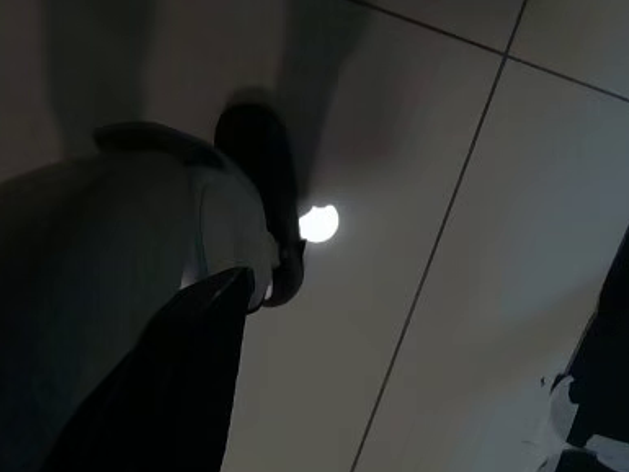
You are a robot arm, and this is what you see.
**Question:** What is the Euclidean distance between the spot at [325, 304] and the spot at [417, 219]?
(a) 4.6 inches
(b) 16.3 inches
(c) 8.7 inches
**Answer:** (a) 4.6 inches

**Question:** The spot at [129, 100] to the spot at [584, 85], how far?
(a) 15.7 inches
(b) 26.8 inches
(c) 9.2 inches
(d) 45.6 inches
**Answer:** (a) 15.7 inches

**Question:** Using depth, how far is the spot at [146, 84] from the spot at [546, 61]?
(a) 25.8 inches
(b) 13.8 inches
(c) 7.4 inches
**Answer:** (b) 13.8 inches

